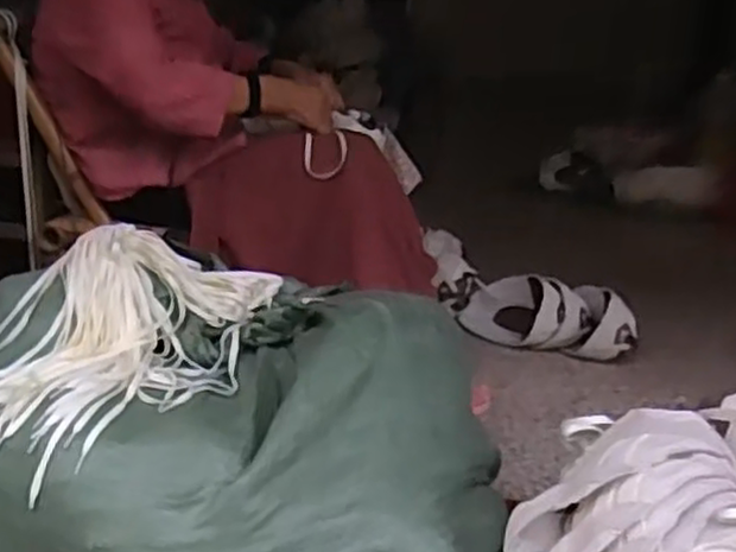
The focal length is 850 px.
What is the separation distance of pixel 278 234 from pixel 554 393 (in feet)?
1.816

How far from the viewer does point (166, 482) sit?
0.782 meters

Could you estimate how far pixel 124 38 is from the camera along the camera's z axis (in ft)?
3.908

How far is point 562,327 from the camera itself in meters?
1.638

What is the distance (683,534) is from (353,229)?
2.311 ft

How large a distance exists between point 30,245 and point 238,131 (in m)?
0.414

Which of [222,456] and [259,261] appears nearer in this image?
[222,456]

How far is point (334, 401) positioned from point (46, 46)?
860 mm

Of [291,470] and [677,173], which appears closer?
[291,470]

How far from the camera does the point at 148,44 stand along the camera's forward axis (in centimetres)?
120.9

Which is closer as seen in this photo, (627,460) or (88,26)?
(627,460)

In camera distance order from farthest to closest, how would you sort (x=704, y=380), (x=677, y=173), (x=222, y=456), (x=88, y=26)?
1. (x=677, y=173)
2. (x=704, y=380)
3. (x=88, y=26)
4. (x=222, y=456)

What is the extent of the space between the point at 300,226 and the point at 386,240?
0.448 ft

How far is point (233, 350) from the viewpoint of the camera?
3.256ft

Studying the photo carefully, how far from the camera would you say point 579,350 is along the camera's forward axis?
1615 millimetres

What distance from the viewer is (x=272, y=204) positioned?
135.9 centimetres

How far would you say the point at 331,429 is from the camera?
863mm

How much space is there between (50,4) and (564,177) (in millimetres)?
1870

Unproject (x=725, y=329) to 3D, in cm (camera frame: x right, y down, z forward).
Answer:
(66.4, 10.1, 169.9)

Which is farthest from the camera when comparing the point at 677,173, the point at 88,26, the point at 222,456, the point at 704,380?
the point at 677,173

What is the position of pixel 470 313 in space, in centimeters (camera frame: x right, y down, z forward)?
(20.1, 7.6, 174.3)

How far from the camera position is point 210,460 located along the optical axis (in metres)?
0.806

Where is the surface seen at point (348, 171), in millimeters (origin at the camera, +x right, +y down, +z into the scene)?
(-33, -166, 1360)
